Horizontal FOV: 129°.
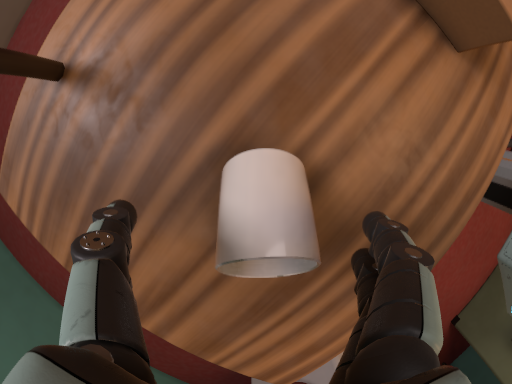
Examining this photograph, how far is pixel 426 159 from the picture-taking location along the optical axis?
0.762ft

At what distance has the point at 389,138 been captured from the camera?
22.5 centimetres

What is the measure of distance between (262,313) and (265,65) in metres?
0.30

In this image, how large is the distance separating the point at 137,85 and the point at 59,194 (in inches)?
7.36

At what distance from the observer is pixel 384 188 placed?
24.1cm

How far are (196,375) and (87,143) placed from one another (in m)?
2.06

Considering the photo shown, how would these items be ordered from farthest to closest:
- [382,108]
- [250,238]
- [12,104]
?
[12,104]
[382,108]
[250,238]

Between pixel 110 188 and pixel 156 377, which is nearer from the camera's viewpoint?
pixel 110 188

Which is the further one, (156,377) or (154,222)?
(156,377)

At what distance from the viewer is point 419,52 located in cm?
19.6

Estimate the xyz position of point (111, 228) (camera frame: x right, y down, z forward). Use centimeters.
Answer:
(-7.4, 1.9, 10.0)

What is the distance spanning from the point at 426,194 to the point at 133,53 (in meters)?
0.40

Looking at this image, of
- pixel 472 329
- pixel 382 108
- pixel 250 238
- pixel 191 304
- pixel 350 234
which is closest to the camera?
pixel 250 238

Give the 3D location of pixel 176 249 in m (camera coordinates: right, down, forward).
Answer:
(-0.094, 0.068, 0.254)

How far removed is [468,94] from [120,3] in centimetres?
48.1

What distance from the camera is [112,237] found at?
0.285ft

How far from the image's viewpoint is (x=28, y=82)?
0.609 ft

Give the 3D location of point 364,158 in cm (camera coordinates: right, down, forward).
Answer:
(12.0, -3.7, 23.1)

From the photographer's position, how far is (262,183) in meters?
0.16

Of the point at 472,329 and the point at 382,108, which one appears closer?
the point at 382,108

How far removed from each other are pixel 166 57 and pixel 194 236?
200 millimetres

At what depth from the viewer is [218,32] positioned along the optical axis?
19.2cm

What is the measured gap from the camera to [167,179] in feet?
0.76
